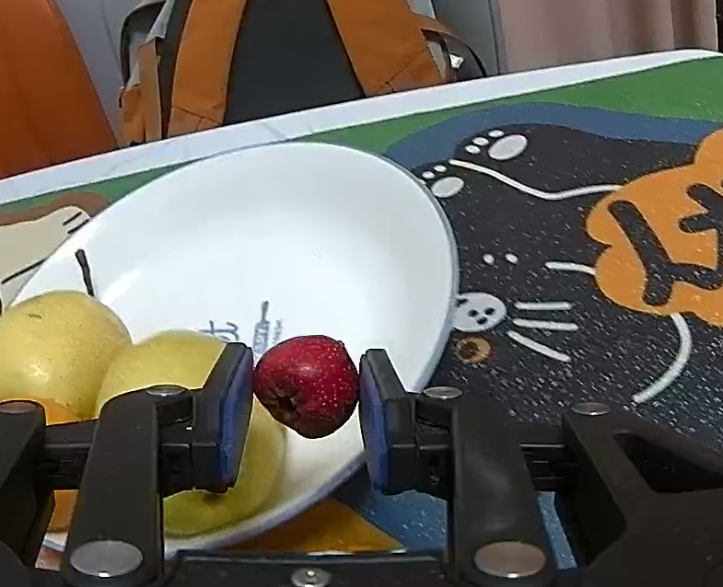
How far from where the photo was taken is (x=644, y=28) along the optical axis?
1.363m

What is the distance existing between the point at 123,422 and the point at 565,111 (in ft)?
0.982

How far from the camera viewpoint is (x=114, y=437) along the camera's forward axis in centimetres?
8.5

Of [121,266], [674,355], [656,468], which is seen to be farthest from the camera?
[121,266]

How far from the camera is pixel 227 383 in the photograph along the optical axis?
0.114 m

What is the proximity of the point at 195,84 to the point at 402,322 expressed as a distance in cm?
46.8

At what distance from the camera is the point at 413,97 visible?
0.387 m

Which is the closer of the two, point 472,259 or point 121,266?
point 472,259

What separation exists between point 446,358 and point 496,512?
181mm

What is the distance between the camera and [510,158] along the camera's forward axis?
12.63 inches

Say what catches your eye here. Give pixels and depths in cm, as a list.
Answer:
- plate (291, 234): 30.3 cm
- mat (705, 326): 22.3 cm
- small red fruit (309, 383): 12.6 cm

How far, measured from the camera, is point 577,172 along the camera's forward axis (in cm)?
29.9

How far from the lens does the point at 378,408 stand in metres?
0.110

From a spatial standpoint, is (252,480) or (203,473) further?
(252,480)

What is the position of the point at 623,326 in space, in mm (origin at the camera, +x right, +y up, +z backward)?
(95, -14, -236)

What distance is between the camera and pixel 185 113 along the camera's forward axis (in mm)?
622

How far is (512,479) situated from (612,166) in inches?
9.77

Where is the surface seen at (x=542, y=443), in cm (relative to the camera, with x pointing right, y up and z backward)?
(2.6, -2.2, -9.5)
